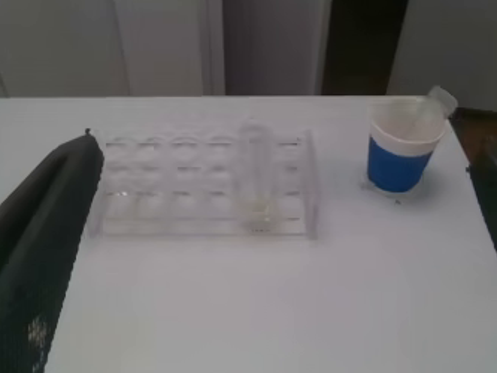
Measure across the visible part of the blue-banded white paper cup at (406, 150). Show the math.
Real size ≈ 10.2 cm
Endpoints: (404, 191), (410, 97)
Apparent size = sqrt((410 - 404)^2 + (191 - 97)^2) = 94 px
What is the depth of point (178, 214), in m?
0.520
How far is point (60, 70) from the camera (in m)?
1.479
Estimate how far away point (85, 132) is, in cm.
62.1
